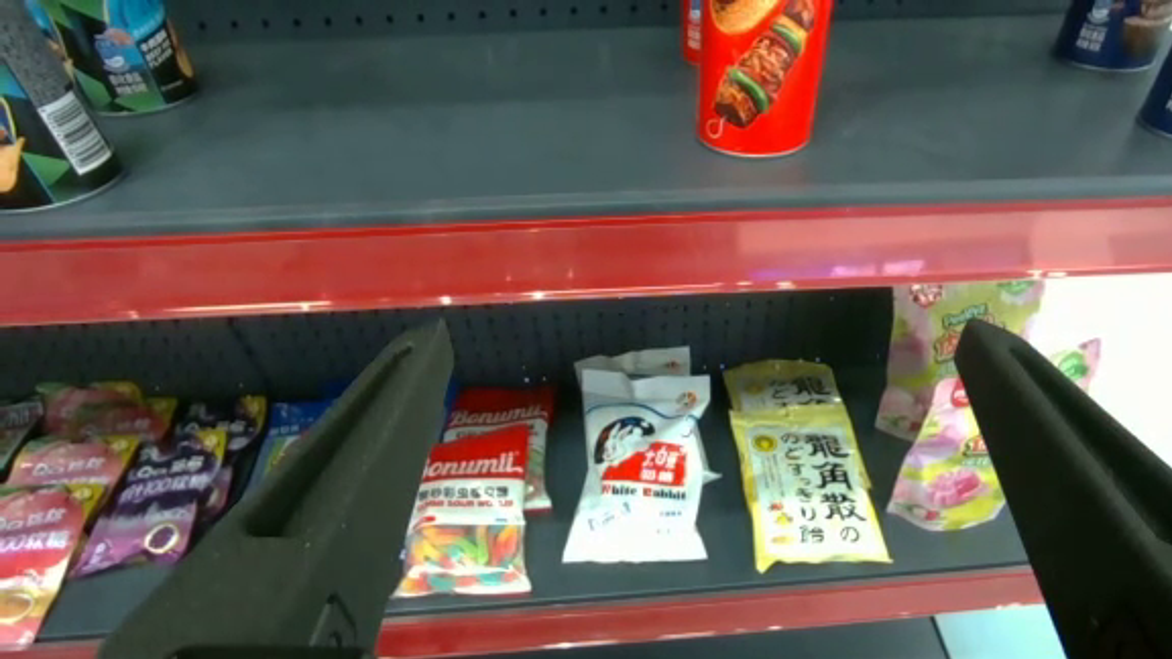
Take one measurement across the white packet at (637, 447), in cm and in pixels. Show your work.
Actual size ≈ 20.5 cm
Endpoints: (634, 560), (639, 379)
Size in the image = √((639 − 634)² + (560 − 379)²) = 181 px
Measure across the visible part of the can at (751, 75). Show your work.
Actual size ≈ 6.2 cm
Endpoints: (701, 73), (819, 80)
Size in the image = √((819 − 701)² + (80 − 73)²) = 118 px
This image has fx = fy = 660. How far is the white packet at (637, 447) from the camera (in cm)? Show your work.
Depth = focal length × actual size / size in the image = 660 × 20.5 / 181 = 74.8 cm
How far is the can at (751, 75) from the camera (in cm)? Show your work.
Depth = focal length × actual size / size in the image = 660 × 6.2 / 118 = 34.7 cm
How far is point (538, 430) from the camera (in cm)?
75.6
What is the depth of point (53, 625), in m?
0.625
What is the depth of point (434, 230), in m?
0.323
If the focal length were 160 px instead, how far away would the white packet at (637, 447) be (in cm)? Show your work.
Depth = focal length × actual size / size in the image = 160 × 20.5 / 181 = 18.1 cm
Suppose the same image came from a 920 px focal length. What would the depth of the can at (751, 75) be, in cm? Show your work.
Depth = focal length × actual size / size in the image = 920 × 6.2 / 118 = 48.3 cm
